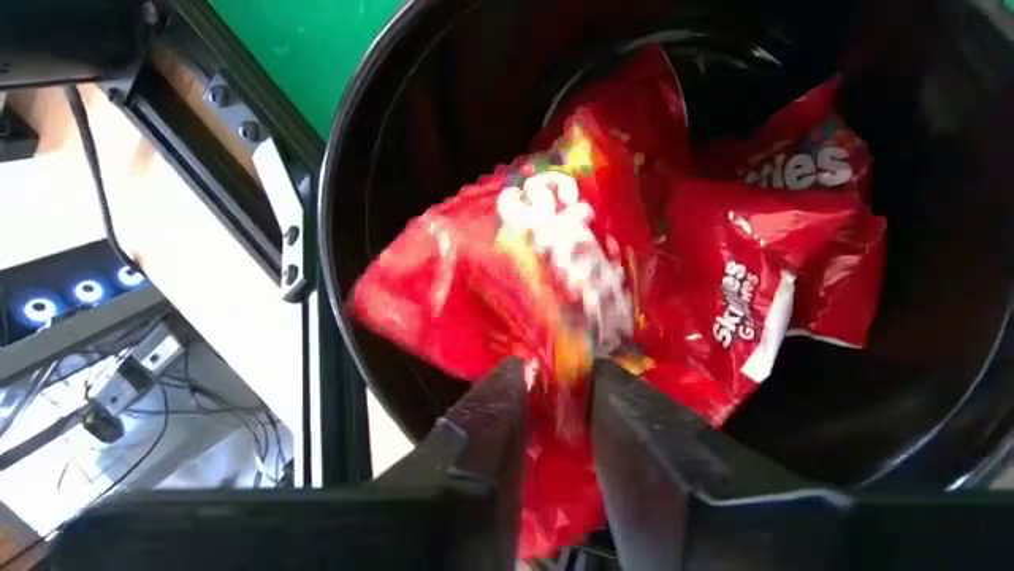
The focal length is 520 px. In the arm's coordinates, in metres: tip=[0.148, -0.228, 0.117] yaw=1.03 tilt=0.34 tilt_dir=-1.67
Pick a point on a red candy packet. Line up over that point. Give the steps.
Red candy packet: at (474, 272)
Spot straight below the gripper: (559, 380)
Gap right in the picture: about -0.019 m
Gap up in the picture: about 0.022 m
Picture right, in the arm's axes = (cos(yaw), sin(yaw)) = (cos(1.03), sin(1.03)) = (0.515, 0.857)
Picture up, in the arm's axes = (-sin(yaw), cos(yaw)) = (-0.857, 0.515)
Move = gap right * picture right + gap up * picture up = -0.019 * (0.515, 0.857) + 0.022 * (-0.857, 0.515) = (-0.029, -0.005) m
Target = tip + move = (0.148, -0.228) + (-0.029, -0.005) = (0.119, -0.233) m
Length of the move = sqrt((-0.029)^2 + (-0.005)^2) = 0.029 m
Already lined up (within 0.02 m)? 0.029 >= 0.02, so no
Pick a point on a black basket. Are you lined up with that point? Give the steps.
Black basket: at (888, 395)
Spot straight below the gripper: (559, 380)
Gap right in the picture: about 0.070 m
Gap up in the picture: about -0.006 m
Picture right, in the arm's axes = (cos(yaw), sin(yaw)) = (cos(1.03), sin(1.03)) = (0.515, 0.857)
Picture up, in the arm's axes = (-sin(yaw), cos(yaw)) = (-0.857, 0.515)
Move = gap right * picture right + gap up * picture up = 0.070 * (0.515, 0.857) + (-0.006) * (-0.857, 0.515) = (0.041, 0.057) m
Target = tip + move = (0.148, -0.228) + (0.041, 0.057) = (0.189, -0.171) m
Length of the move = sqrt(0.041^2 + 0.057^2) = 0.070 m
Lined up (within 0.02 m)? 0.070 >= 0.02, so no
